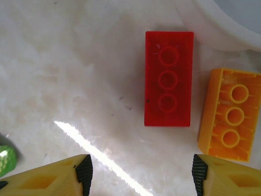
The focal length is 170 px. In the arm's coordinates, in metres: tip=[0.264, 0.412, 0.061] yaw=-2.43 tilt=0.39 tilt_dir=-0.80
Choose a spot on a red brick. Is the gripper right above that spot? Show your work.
Red brick: pixel (169, 79)
Spot straight below the gripper: (143, 135)
Gap right in the picture ≈ 0.018 m
Gap up in the picture ≈ 0.045 m
Picture right, in the arm's axes = (cos(yaw), sin(yaw)) = (cos(-2.43), sin(-2.43)) = (-0.757, -0.653)
Picture up, in the arm's axes = (-sin(yaw), cos(yaw)) = (0.653, -0.757)
Move = gap right × picture right + gap up × picture up = 0.018 × (-0.757, -0.653) + 0.045 × (0.653, -0.757) = (0.016, -0.046) m
Goal = tip + move = (0.264, 0.412) + (0.016, -0.046) = (0.280, 0.366) m
Distance to move = √(0.016² + (-0.046)²) = 0.049 m
Lined up (within 0.02 m)? 0.049 ≥ 0.02, so no
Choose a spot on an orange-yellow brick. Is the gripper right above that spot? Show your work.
Orange-yellow brick: pixel (233, 115)
Spot straight below the gripper: (143, 135)
Gap right in the picture ≈ 0.064 m
Gap up in the picture ≈ 0.020 m
Picture right, in the arm's axes = (cos(yaw), sin(yaw)) = (cos(-2.43), sin(-2.43)) = (-0.757, -0.653)
Picture up, in the arm's axes = (-sin(yaw), cos(yaw)) = (0.653, -0.757)
Move = gap right × picture right + gap up × picture up = 0.064 × (-0.757, -0.653) + 0.020 × (0.653, -0.757) = (-0.035, -0.057) m
Goal = tip + move = (0.264, 0.412) + (-0.035, -0.057) = (0.229, 0.355) m
Distance to move = √((-0.035)² + (-0.057)²) = 0.067 m
Lined up (within 0.02 m)? 0.067 ≥ 0.02, so no
